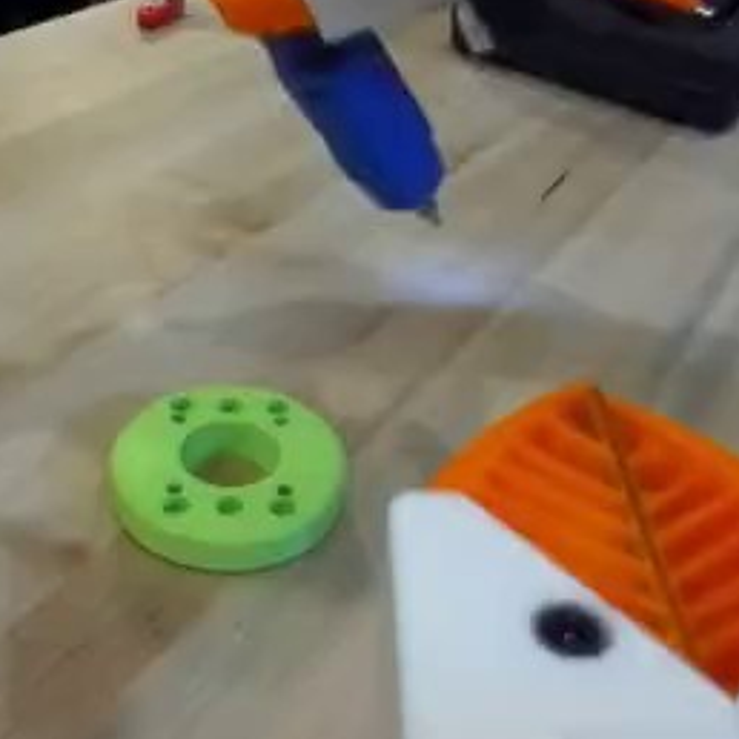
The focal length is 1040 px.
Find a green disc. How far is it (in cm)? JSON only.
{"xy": [227, 456], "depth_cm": 42.0}
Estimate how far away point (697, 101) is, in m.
0.749
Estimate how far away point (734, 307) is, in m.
0.565
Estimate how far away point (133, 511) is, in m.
0.376
